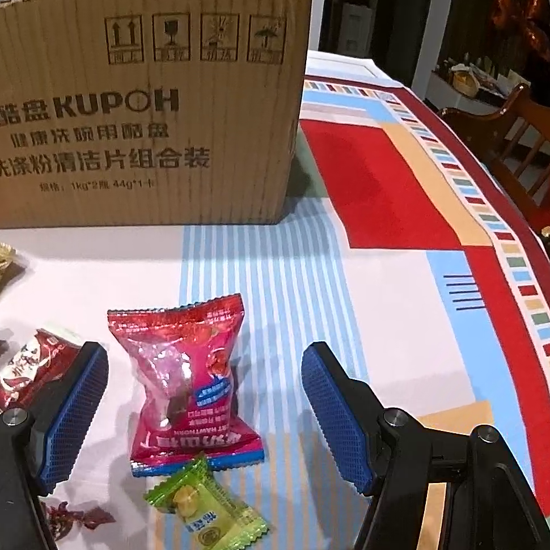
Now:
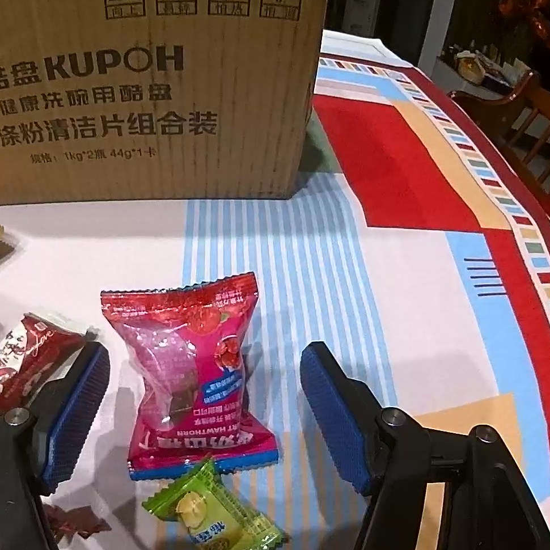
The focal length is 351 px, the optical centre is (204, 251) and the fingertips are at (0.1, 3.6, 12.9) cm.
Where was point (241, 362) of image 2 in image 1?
[229, 372]
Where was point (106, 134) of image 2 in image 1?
[110, 167]
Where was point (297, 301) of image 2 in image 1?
[282, 318]
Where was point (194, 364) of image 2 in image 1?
[189, 373]
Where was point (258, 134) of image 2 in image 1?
[247, 166]
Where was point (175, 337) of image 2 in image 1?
[172, 350]
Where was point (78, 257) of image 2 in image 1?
[85, 278]
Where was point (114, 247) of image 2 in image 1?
[118, 269]
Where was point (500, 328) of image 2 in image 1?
[478, 340]
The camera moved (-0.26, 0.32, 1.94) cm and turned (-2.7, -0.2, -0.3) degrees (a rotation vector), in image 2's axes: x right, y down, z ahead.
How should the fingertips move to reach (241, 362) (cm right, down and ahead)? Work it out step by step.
Match in image 1: (229, 372)
Lens distortion: small
Without the rotation = (229, 372) rotated by (2.7, 0.2, 0.3) degrees = (229, 354)
Shift in x = 229 - 241 = -12 px
Pixels from centre = 229 - 204 = 25 px
Depth = (focal length * move right - pixels from centre * move ahead) / shift = (351 * (-0.26) - 25 * 1.94) / (-12) = (-91.26 - 48.5) / (-12) = -139.76 / (-12) = 11.6 cm
Right of the camera = (x - centre x) * depth / focal length = (241 - 204) * 11.6 / 351 = 1.2 cm
Down from the camera = (y - centre y) * depth / focal length = (362 - 251) * 11.6 / 351 = 3.7 cm
From the fingertips = (right, down, depth) - fingertips = (1.2, 3.7, 11.6) - (0.1, 3.6, 12.9) = (1.1, 0.1, -1.3) cm
Is that point where the fingertips would close? yes
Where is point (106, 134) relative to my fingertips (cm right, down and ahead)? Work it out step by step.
Match in image 1: (110, 167)
Lens distortion: too large to triangulate
Depth by eye ≈ 16.6 cm
Right of the camera ≈ -5.0 cm
Down from the camera ≈ -5.9 cm
From the fingertips = (right, down, depth) - fingertips = (-5.0, -5.9, 16.6) - (0.1, 3.6, 12.9) = (-5.1, -9.5, 3.7) cm
Is that point where the fingertips would close? no
